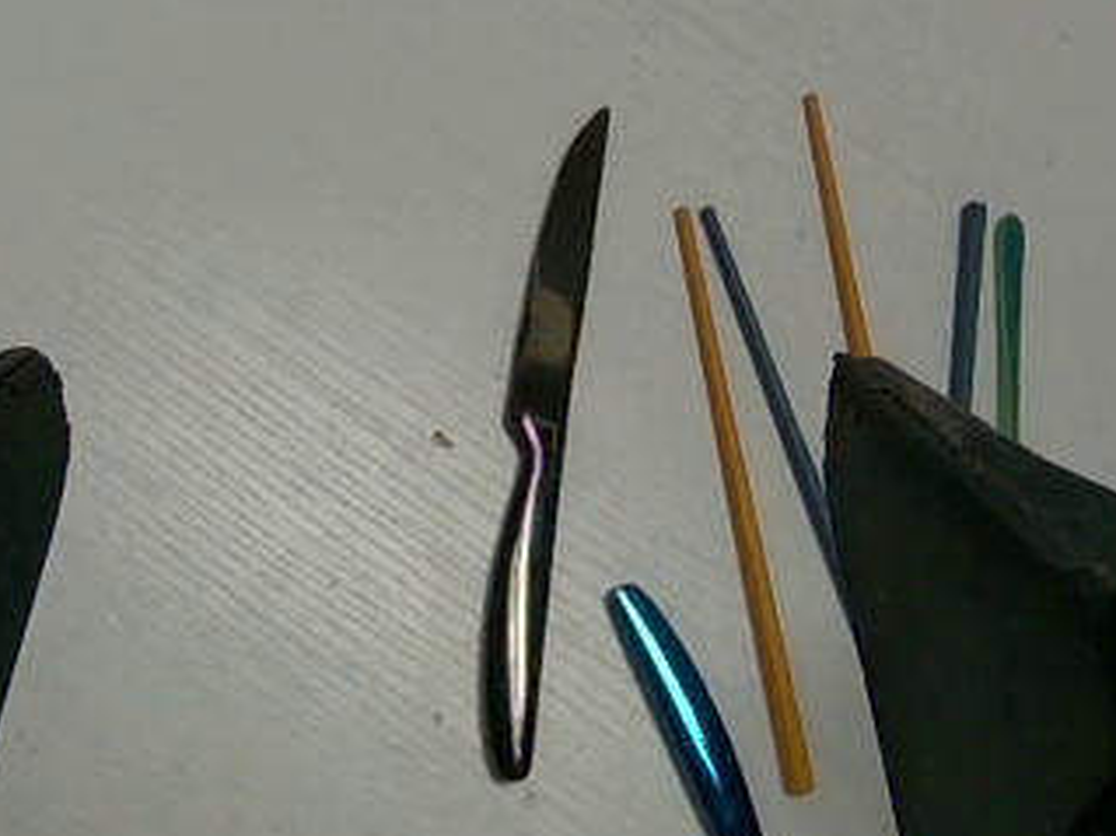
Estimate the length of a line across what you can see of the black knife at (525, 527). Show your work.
Real size ≈ 20.1 cm
Edges: (496, 777), (571, 141)
Size in pixels = sqrt((571 - 496)^2 + (777 - 141)^2) = 640 px
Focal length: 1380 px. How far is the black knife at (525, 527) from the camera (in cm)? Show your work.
Depth = focal length * real size / size in pixels = 1380 * 20.1 / 640 = 43.3 cm
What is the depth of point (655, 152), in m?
0.476
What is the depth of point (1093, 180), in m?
0.532
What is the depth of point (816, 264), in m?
0.479
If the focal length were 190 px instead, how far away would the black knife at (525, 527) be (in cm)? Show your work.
Depth = focal length * real size / size in pixels = 190 * 20.1 / 640 = 6.0 cm
